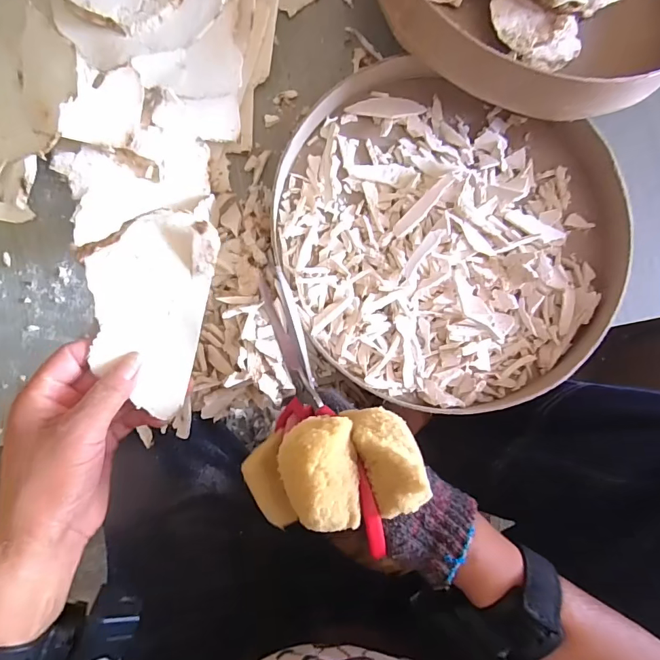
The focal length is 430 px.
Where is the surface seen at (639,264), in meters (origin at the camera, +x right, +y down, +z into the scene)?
(0.309, -0.065, 0.426)

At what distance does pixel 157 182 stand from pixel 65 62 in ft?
0.312

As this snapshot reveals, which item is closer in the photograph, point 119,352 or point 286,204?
point 119,352

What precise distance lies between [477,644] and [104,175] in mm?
436

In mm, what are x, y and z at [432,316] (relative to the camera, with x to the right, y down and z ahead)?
(88, -12, 369)

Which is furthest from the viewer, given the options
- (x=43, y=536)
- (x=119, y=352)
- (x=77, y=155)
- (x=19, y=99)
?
(x=77, y=155)

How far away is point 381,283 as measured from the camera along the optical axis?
36.5cm

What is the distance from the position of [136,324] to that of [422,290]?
0.230 m

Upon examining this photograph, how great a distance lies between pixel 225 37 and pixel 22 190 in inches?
8.20

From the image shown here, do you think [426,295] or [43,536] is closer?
[43,536]

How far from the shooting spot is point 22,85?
307 mm

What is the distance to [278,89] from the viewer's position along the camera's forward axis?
15.59 inches

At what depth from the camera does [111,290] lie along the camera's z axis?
0.910ft

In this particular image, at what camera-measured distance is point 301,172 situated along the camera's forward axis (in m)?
0.382

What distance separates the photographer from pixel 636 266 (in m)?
0.427

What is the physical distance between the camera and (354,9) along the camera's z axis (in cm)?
40.9

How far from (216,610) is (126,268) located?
0.287m

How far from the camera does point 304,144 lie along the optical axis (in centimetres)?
38.4

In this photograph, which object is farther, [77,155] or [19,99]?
[77,155]

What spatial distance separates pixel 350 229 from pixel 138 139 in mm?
190

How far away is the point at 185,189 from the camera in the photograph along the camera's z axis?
1.176ft

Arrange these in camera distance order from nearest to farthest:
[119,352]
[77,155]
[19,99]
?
[119,352]
[19,99]
[77,155]

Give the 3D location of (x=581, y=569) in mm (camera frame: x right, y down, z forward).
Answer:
(202, 193, 343)
